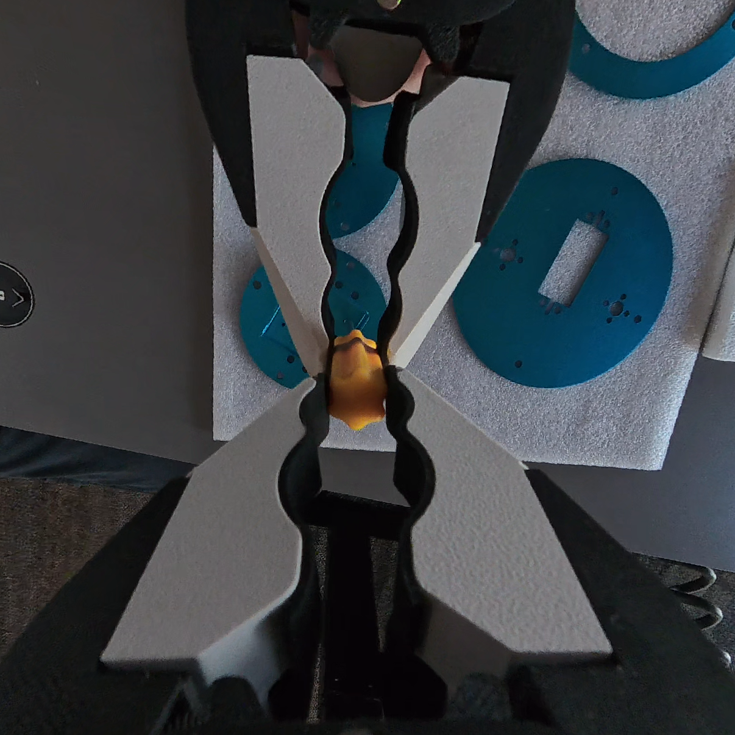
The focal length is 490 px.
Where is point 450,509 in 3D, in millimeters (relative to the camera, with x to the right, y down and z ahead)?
(14, 26, 84)

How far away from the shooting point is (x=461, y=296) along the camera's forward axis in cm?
27.6

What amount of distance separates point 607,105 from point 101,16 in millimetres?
243

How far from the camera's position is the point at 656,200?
273mm

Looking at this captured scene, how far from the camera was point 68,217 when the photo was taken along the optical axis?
0.854ft

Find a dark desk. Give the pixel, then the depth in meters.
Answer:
[32,89], 0.247 meters

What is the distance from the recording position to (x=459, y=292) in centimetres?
27.5

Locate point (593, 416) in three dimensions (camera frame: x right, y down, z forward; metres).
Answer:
(0.137, 0.033, 0.299)

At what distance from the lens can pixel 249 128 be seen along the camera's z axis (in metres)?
0.136

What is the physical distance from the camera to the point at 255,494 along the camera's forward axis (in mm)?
87

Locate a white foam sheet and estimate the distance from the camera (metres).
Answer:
(601, 425), 0.300 metres

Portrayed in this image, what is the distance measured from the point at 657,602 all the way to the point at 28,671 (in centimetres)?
8.5

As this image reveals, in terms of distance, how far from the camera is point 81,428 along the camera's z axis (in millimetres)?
284

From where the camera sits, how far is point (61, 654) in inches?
2.36
